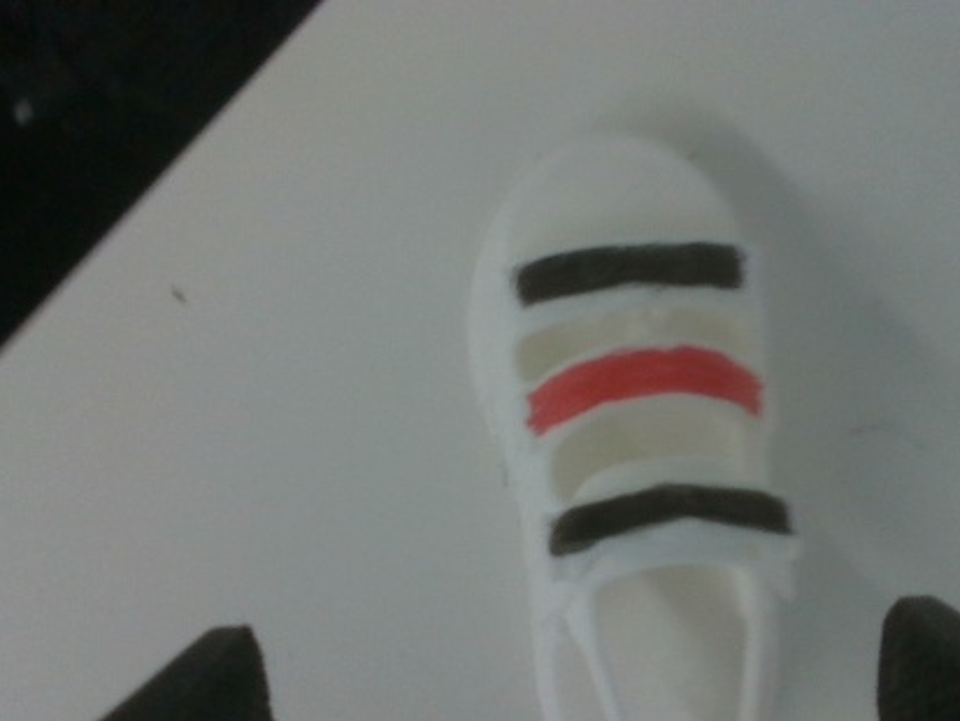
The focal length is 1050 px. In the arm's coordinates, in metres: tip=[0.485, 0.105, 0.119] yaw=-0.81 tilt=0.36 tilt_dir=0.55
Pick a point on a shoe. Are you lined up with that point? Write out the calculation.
Shoe: at (635, 487)
Where the gripper would land: (549, 570)
Gap right in the image ≈ 0.015 m
Gap up in the image ≈ 0.015 m
Image right, in the arm's axes = (cos(yaw), sin(yaw)) = (cos(-0.81), sin(-0.81)) = (0.689, -0.724)
Image up, in the arm's axes = (-sin(yaw), cos(yaw)) = (0.724, 0.689)
Move = gap right × image right + gap up × image up = 0.015 × (0.689, -0.724) + 0.015 × (0.724, 0.689) = (0.021, -0.001) m
Goal = tip + move = (0.485, 0.105) + (0.021, -0.001) = (0.506, 0.104) m
Length of the move = √(0.021² + (-0.001)²) = 0.021 m
Lined up (within 0.02 m)? 0.021 ≥ 0.02, so no
